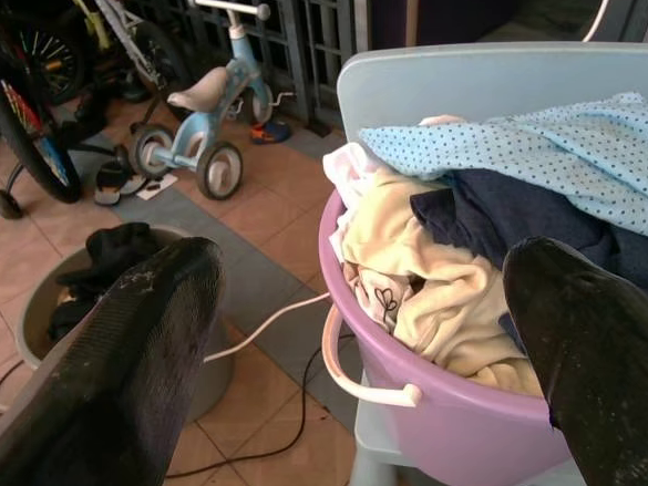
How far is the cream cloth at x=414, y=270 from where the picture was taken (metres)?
0.323 m
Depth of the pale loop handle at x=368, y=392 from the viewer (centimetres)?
33.0 cm
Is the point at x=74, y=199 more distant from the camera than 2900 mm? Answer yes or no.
No
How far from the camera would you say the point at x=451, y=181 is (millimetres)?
345 mm
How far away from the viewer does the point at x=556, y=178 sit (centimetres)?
28.4 cm
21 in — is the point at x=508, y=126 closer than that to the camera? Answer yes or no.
Yes
